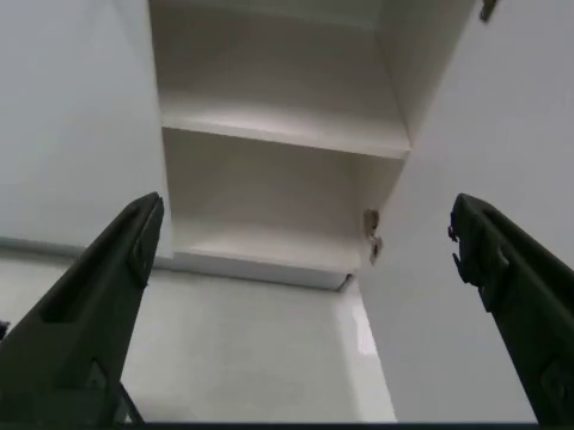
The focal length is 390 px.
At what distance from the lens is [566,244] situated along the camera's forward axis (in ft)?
0.992

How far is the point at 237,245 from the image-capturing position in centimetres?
75.3

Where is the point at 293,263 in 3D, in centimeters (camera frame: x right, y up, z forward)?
(1.0, -9.3, 74.6)

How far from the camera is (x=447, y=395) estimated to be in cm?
45.1

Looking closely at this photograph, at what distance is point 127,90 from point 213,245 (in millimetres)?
336

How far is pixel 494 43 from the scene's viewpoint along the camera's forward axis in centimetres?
39.5

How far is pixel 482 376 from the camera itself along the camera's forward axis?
1.286 feet

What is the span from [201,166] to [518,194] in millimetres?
661

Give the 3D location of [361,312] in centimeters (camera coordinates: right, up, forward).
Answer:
(15.3, -20.4, 81.7)

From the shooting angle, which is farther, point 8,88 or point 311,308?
point 311,308

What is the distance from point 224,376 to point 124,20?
0.585 metres

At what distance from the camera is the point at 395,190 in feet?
2.012

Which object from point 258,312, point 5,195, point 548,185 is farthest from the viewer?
point 258,312

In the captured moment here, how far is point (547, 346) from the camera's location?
0.260ft

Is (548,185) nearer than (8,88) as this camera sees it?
Yes

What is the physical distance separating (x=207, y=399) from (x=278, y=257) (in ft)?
0.919

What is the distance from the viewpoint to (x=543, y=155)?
1.075ft

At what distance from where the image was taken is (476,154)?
1.365ft

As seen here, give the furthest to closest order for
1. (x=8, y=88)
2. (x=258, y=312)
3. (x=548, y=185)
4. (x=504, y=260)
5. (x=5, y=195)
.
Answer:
(x=258, y=312), (x=5, y=195), (x=8, y=88), (x=548, y=185), (x=504, y=260)

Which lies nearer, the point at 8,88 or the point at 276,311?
the point at 8,88

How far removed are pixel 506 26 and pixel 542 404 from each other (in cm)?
40.5

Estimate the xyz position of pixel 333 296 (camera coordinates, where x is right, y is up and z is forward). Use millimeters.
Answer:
(95, -174, 830)

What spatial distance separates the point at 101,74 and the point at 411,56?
45.4 cm
